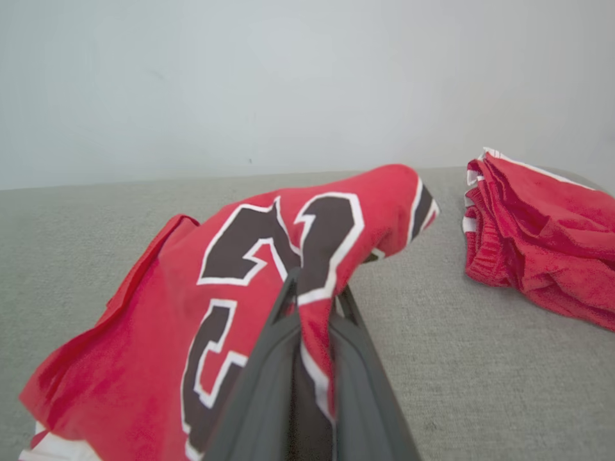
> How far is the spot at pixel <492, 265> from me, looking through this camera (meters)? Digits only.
0.216
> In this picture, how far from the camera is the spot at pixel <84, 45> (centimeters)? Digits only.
54.8
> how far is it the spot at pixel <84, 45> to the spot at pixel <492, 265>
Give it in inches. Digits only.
27.8
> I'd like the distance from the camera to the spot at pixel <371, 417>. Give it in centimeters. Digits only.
5.5
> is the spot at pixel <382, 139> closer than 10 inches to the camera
No
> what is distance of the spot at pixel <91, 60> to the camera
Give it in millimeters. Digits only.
563
